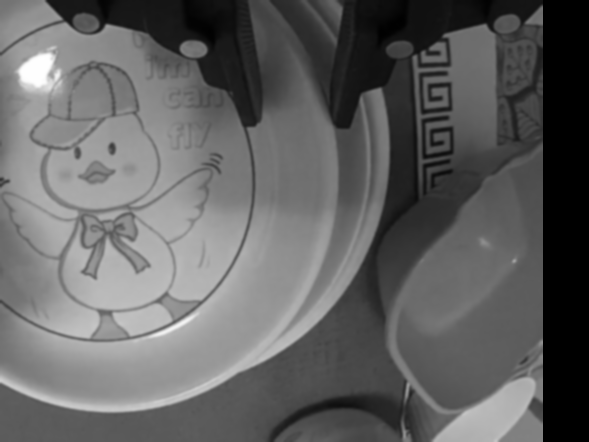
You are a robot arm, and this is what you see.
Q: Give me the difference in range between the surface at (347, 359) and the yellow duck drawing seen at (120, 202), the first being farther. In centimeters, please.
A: about 10.2 centimeters
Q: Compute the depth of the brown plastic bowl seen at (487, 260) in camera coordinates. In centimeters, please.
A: about 23.0 centimeters
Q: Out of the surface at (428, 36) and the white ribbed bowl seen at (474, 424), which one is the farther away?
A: the white ribbed bowl seen at (474, 424)
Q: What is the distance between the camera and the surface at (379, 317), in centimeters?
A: about 23.0 centimeters
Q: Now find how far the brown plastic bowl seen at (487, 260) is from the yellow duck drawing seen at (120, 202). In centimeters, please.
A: about 24.6 centimeters
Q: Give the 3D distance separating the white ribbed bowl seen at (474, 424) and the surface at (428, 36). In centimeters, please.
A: about 36.9 centimeters
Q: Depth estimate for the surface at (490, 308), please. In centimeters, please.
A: about 23.9 centimeters
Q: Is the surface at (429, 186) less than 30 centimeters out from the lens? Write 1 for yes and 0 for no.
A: 1
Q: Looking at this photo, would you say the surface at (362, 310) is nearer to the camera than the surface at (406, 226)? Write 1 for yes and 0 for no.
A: 0
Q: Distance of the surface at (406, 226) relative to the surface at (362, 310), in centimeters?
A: about 7.4 centimeters
